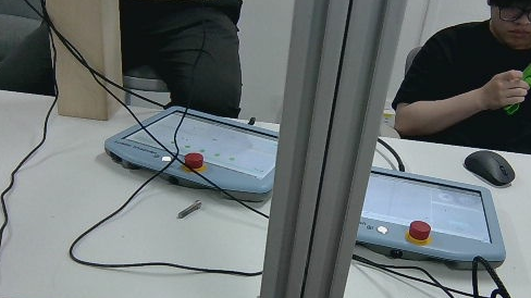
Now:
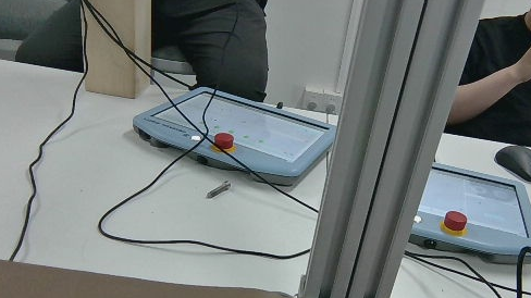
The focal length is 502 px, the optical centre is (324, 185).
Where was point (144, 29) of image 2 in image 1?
[113, 52]
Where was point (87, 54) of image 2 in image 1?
[57, 79]
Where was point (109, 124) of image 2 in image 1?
[81, 148]
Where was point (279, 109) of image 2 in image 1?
[250, 125]
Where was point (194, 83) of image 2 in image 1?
[167, 101]
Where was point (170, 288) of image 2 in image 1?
out of view
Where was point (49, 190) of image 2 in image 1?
[20, 219]
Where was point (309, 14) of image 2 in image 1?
[285, 25]
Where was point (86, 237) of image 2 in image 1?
[57, 264]
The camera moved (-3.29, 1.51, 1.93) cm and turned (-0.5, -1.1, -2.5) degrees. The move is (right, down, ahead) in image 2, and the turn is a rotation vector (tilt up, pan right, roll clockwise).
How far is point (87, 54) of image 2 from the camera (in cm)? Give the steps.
Match in image 1: (57, 79)
Lens distortion: small
Corrected for the turn = (57, 79) rotated by (0.5, 1.1, 2.5) degrees = (74, 64)
Disparity in x = 74 - 87 = -13 px
Pixels from centre = 74 - 324 = -250 px
Depth = (focal length · move right - pixels from centre · move ahead) / disparity = (502 · (-3.29) - (-250) · 1.93) / (-13) = (-1651.58 - (-482.5)) / (-13) = -1169.08 / (-13) = 89.9 cm
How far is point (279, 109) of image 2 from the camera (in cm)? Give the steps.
Match in image 1: (250, 125)
Lens distortion: small
Corrected for the turn = (250, 125) rotated by (0.5, 1.1, 2.5) degrees = (263, 118)
Disparity in x = 263 - 279 = -16 px
Pixels from centre = 263 - 324 = -61 px
Depth = (focal length · move right - pixels from centre · move ahead) / disparity = (502 · (-3.29) - (-61) · 1.93) / (-16) = (-1651.58 - (-117.73)) / (-16) = -1533.85 / (-16) = 95.9 cm
